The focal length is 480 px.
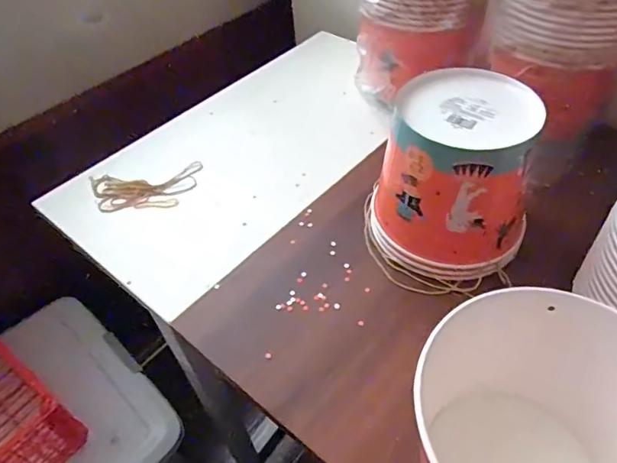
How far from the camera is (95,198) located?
61.8cm

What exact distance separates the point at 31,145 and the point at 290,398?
72.2cm

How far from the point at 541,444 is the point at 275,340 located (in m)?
0.238

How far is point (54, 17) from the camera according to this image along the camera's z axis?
823 millimetres

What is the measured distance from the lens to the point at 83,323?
3.086 feet

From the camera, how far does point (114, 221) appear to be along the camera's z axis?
59.5 centimetres

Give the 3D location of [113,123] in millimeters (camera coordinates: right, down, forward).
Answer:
(-410, -227, 1013)

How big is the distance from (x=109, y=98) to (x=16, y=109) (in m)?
0.166

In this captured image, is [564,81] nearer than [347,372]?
No

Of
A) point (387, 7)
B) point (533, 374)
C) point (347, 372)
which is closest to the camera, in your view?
point (533, 374)

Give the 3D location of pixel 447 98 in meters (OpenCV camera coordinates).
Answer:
(0.134, -0.129, 0.456)

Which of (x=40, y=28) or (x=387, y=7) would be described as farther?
(x=40, y=28)

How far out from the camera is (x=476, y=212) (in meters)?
0.429

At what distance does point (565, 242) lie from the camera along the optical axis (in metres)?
0.592

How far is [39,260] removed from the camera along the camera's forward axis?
996 millimetres

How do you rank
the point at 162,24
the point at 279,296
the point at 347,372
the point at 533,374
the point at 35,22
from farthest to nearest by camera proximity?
the point at 162,24
the point at 35,22
the point at 279,296
the point at 347,372
the point at 533,374

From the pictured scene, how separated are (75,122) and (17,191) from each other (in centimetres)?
16.5

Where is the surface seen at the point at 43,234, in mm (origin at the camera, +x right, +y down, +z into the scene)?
(-536, 7, 979)

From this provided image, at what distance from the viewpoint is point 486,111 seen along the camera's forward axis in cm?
44.0

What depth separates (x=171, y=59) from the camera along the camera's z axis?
103.5cm

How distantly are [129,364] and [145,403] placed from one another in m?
0.080

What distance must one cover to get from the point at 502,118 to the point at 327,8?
76.2cm

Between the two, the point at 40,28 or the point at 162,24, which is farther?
the point at 162,24
